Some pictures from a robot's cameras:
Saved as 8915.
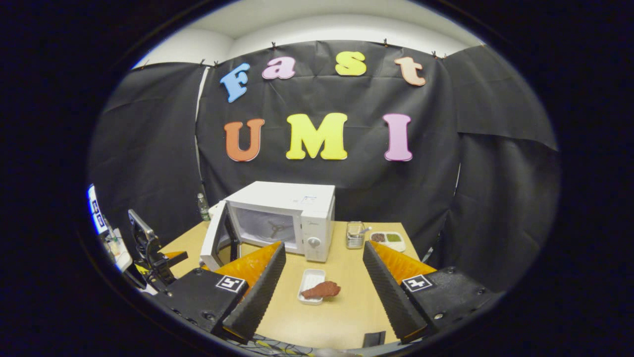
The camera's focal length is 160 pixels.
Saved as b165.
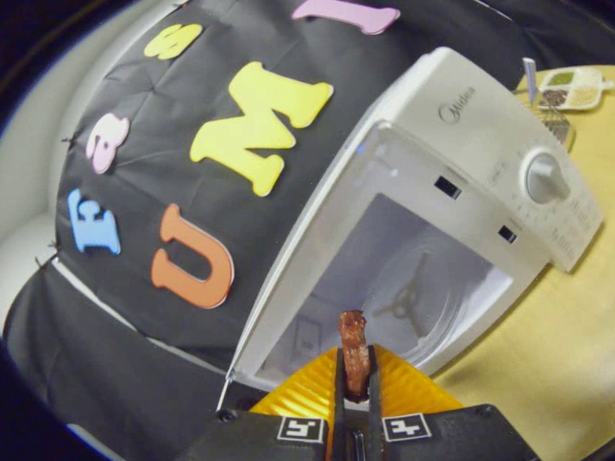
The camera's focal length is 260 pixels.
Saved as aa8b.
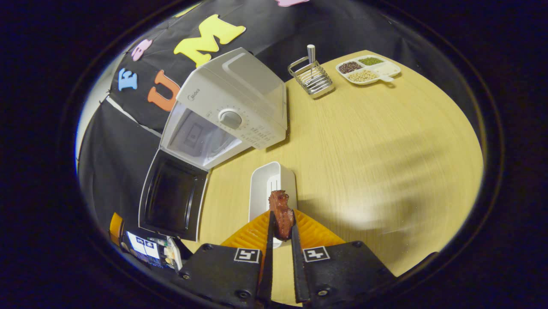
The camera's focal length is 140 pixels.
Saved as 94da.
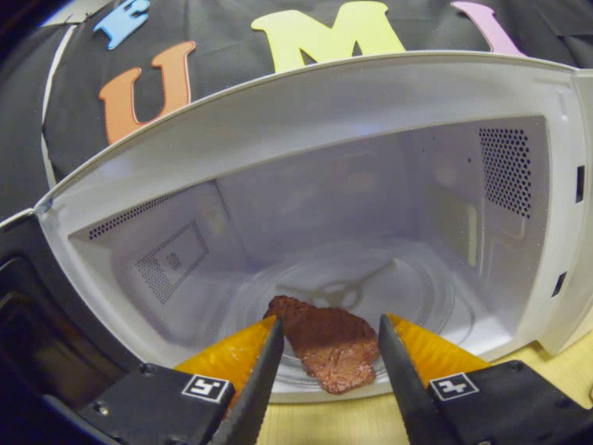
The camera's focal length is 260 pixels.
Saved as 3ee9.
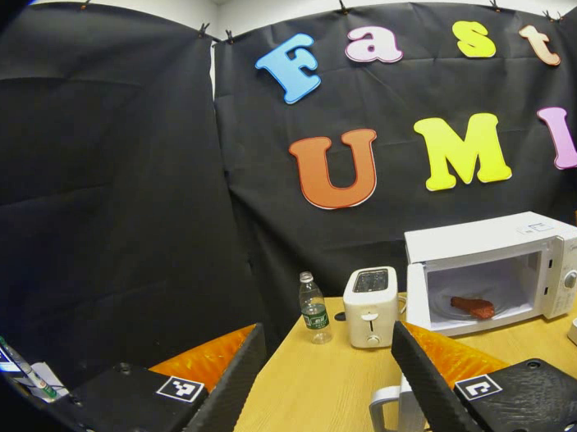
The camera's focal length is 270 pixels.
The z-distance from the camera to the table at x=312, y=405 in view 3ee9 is 35.5 centimeters.
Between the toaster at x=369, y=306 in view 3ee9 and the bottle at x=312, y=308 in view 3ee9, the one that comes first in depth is the toaster.
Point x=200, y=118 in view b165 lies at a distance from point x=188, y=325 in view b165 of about 76.8 centimeters.
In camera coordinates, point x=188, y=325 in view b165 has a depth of 77.1 centimeters.
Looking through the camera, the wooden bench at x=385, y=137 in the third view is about 18.2 centimeters away.
